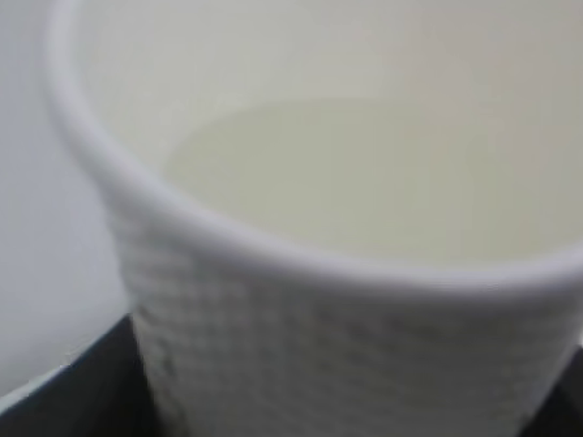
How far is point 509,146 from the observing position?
11.6 centimetres

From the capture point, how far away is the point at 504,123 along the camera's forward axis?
11.5 centimetres

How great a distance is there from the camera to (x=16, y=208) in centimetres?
32.4

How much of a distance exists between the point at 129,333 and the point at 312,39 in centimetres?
6.2

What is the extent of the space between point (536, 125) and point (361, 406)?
65mm

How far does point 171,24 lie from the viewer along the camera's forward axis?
0.331 ft

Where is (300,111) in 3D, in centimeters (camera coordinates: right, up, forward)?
(0.2, 2.2, 12.8)

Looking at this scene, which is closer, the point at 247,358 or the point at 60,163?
the point at 247,358

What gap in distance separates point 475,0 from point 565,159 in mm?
33

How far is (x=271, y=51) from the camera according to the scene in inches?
4.66

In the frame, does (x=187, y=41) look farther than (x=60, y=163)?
No

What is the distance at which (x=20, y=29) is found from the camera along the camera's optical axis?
0.283 metres

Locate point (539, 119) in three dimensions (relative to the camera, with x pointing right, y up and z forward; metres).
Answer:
(0.043, 0.017, 0.108)

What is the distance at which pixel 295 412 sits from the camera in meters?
0.070

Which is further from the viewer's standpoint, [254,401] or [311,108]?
[311,108]

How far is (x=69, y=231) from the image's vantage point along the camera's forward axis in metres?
0.353

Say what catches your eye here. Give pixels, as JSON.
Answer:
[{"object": "water", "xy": [425, 179]}]
